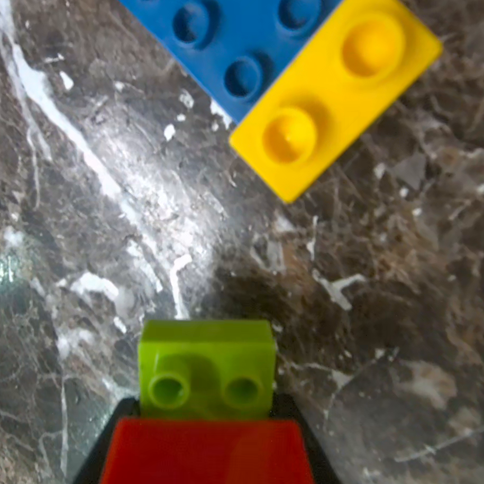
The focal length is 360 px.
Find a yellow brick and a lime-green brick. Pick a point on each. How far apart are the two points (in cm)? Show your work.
Yellow brick: pixel (371, 49), depth ≈ 5.4 cm
Lime-green brick: pixel (205, 360), depth ≈ 8.2 cm
Offset in the image plane ≈ 6.0 cm
Depth offset = 8.2 - 5.4 = 2.8 cm
Total distance = sqrt(offset in the image plane^2 + depth offset^2) = sqrt(6.0^2 + 2.8^2) = 6.6 cm
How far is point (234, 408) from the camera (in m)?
0.082
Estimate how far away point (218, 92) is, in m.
0.081
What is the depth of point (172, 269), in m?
0.118
